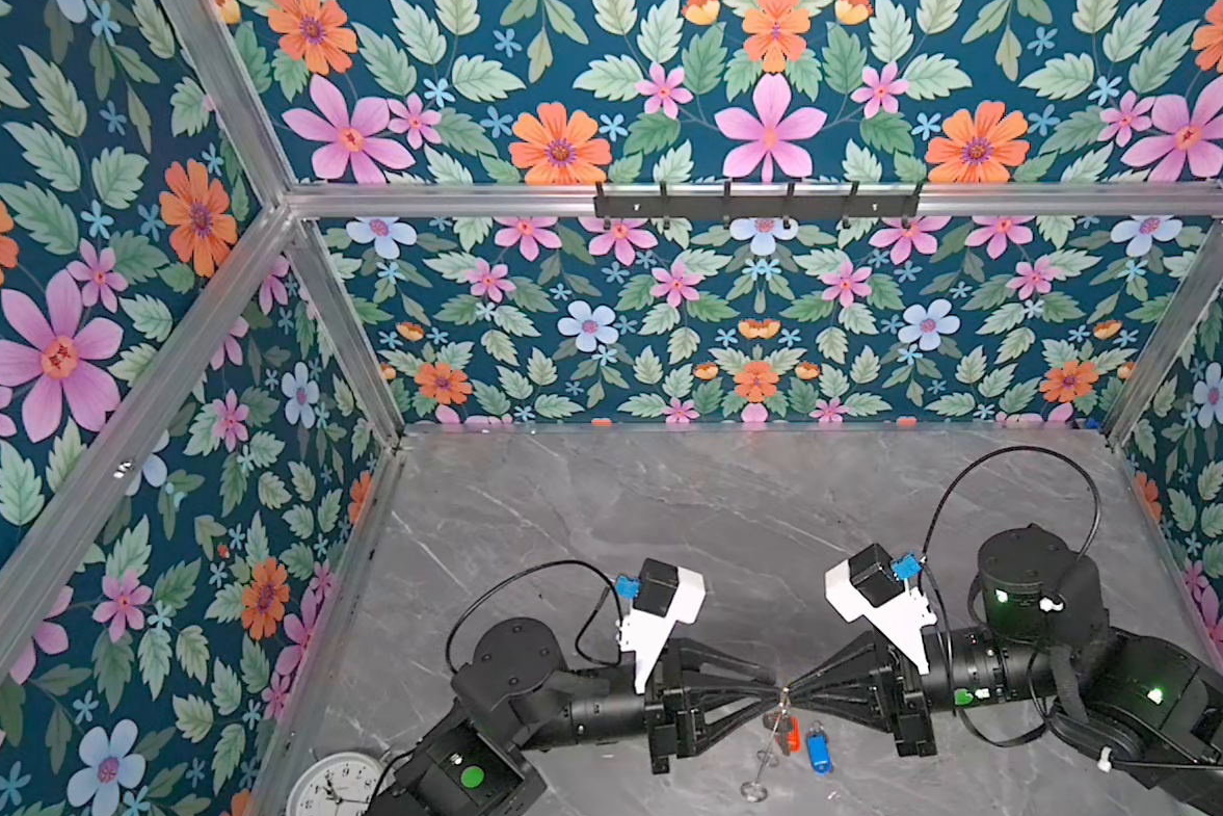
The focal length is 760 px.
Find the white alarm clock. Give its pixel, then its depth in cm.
(333, 790), 83.1 cm
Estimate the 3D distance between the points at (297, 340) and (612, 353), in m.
0.427
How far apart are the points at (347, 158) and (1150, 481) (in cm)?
122.5
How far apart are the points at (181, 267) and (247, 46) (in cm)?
25.5
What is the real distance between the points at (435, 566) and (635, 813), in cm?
45.3
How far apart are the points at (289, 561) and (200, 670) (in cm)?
20.6
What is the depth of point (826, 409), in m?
1.251
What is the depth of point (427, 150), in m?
0.912
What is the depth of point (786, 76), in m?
0.849
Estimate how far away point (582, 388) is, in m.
1.208
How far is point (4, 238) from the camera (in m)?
0.607
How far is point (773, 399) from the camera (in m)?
1.230
